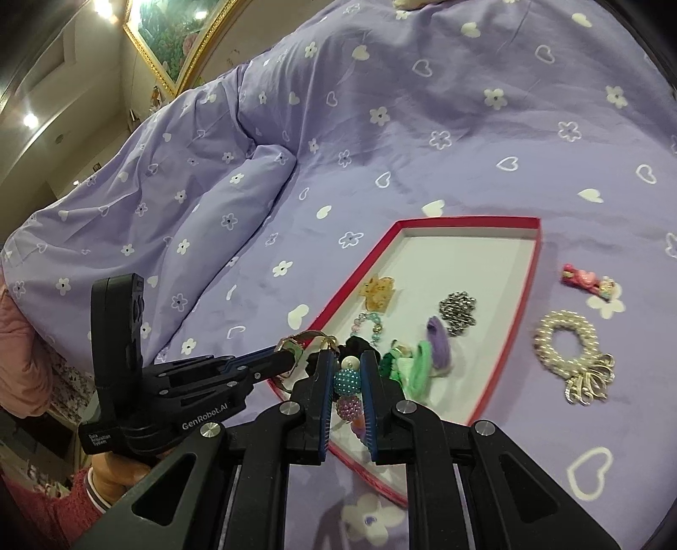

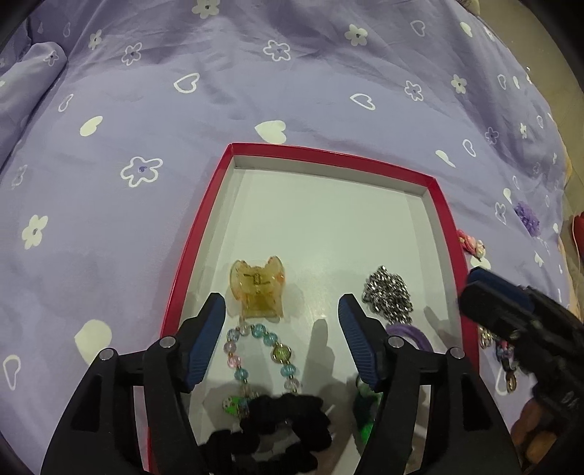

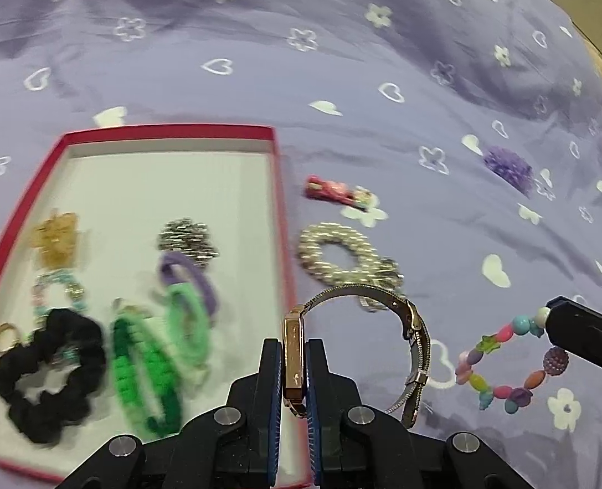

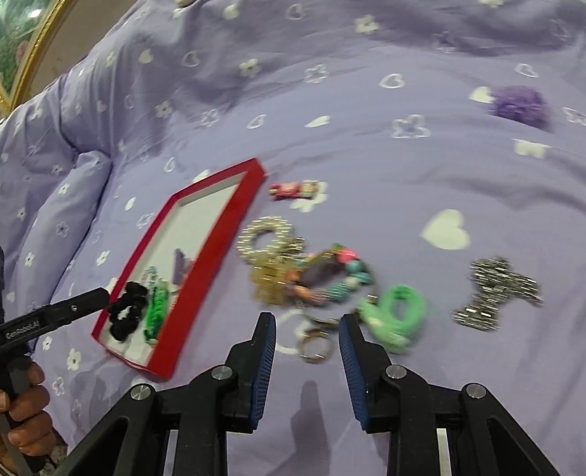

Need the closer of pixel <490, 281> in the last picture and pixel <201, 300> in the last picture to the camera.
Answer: Pixel <490, 281> in the last picture
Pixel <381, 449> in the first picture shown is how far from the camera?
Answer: 2.6 inches
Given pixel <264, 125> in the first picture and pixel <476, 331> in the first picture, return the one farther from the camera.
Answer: Pixel <264, 125> in the first picture
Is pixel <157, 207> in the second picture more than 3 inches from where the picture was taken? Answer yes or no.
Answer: Yes
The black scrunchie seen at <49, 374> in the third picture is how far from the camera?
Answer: 6.1 inches
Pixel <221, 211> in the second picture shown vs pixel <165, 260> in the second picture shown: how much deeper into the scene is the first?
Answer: 1.3 inches
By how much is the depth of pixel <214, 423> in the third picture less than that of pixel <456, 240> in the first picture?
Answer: 9.3 inches
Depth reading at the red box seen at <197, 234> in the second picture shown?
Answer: 5.7 inches
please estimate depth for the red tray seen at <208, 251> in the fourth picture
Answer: 10.6 inches
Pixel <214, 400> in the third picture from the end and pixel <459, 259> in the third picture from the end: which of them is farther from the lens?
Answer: Pixel <459, 259> in the third picture from the end
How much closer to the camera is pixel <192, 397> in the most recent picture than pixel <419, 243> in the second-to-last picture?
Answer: 9.0 inches
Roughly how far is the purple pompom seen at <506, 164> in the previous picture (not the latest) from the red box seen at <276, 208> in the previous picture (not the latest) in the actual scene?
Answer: 13.9 inches
